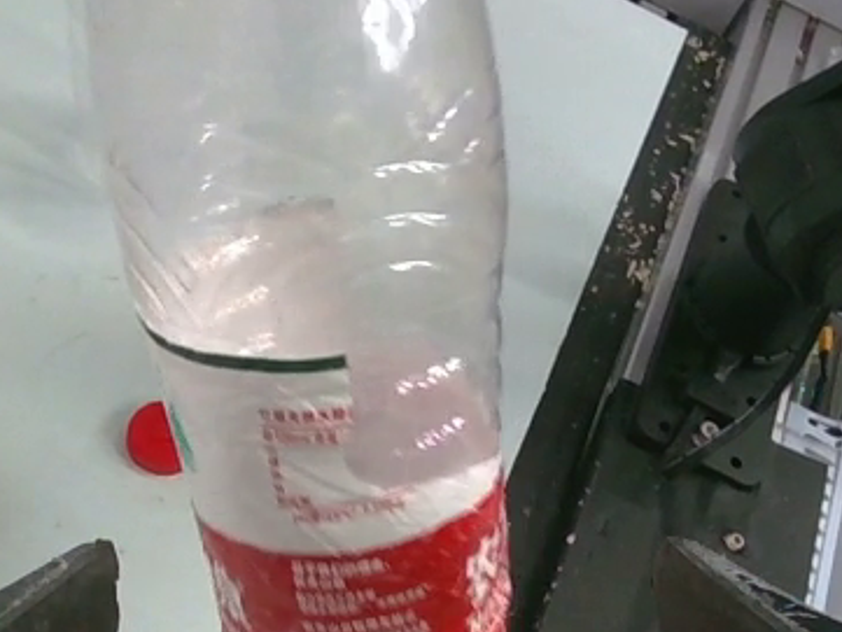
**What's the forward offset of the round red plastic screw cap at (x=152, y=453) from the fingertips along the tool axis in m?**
approx. 0.168 m

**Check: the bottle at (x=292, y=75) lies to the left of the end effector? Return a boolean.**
true

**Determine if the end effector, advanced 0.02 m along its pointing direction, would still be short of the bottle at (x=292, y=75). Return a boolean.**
true

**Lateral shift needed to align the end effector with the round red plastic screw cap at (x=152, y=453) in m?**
left 0.102 m

